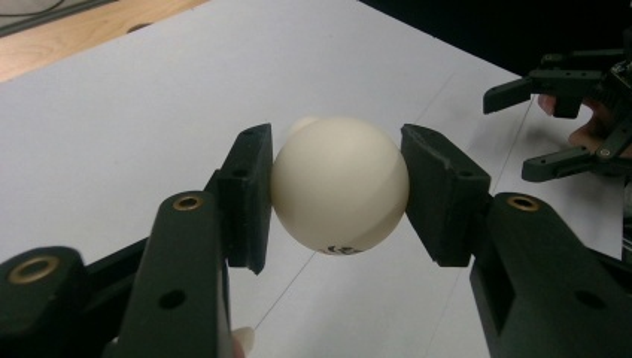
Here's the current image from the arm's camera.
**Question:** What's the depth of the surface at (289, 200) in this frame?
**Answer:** 9.9 cm

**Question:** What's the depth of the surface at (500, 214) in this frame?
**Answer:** 7.3 cm

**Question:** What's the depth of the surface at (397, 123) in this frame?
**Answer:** 32.3 cm

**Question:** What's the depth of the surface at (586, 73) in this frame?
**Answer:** 26.7 cm

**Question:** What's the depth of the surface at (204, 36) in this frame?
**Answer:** 36.1 cm

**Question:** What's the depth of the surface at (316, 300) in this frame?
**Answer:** 20.5 cm

